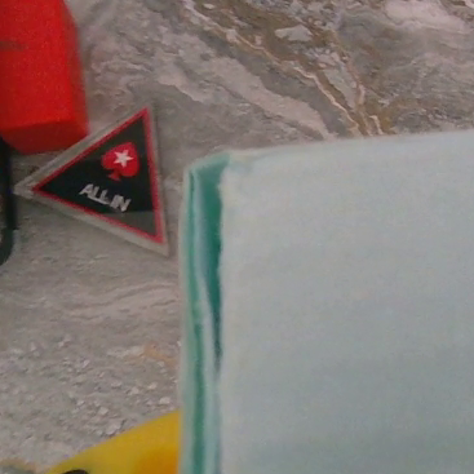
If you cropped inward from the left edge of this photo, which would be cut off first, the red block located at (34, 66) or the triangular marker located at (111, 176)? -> The red block.
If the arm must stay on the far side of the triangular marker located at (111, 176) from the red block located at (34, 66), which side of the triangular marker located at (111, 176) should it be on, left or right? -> Right.
